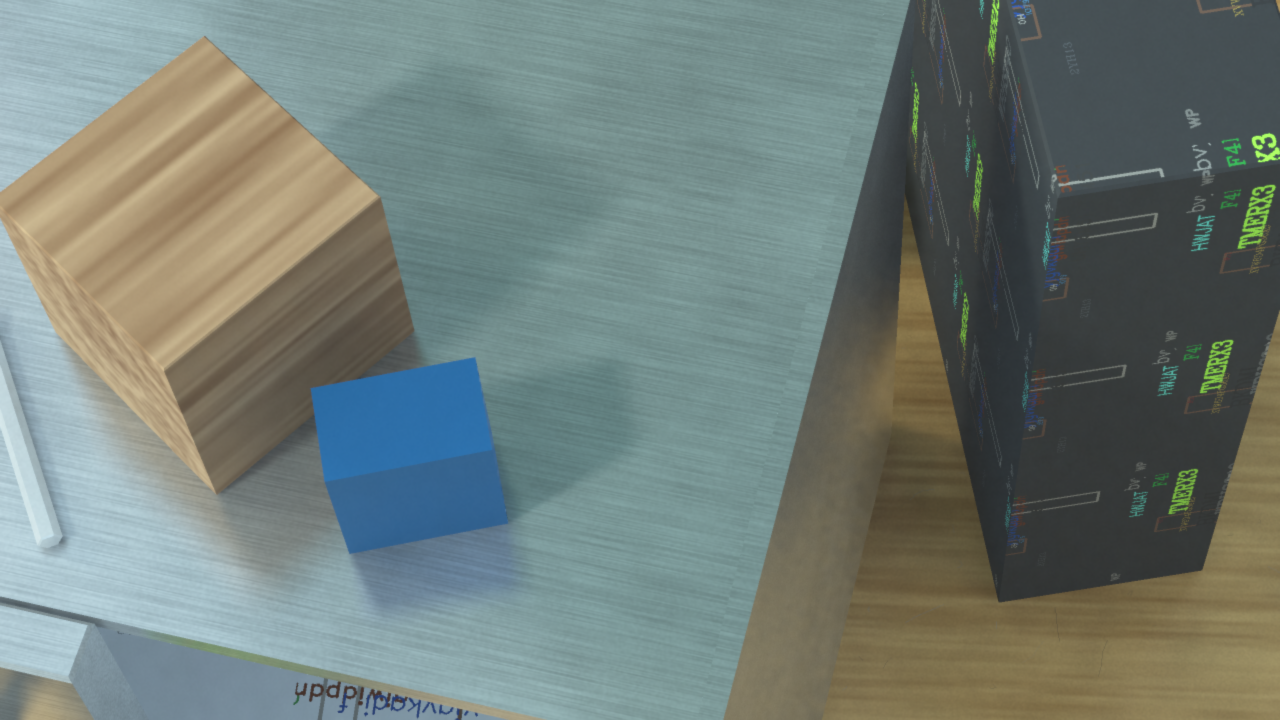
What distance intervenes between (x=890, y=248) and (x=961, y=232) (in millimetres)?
66

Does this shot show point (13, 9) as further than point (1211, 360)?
No

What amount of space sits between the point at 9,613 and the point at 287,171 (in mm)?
113

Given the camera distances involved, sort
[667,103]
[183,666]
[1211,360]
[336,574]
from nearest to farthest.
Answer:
1. [336,574]
2. [667,103]
3. [1211,360]
4. [183,666]

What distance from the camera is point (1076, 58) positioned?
2.164 feet

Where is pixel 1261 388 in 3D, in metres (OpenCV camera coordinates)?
(0.194, 0.009, 0.876)

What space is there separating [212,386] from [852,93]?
0.169 m

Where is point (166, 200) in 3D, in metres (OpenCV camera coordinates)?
(-0.097, -0.033, 0.578)

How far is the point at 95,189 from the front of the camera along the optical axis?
0.580 m

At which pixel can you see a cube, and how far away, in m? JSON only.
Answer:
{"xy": [209, 261], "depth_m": 0.570}

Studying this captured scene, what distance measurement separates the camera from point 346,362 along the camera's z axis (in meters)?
0.612

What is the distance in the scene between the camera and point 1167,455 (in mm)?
772

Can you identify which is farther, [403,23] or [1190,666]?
[1190,666]

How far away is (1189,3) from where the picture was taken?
0.665 m

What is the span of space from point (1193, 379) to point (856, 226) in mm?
135

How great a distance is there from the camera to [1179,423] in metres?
0.755

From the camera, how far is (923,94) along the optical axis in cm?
83.6

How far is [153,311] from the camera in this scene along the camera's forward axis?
56.5cm
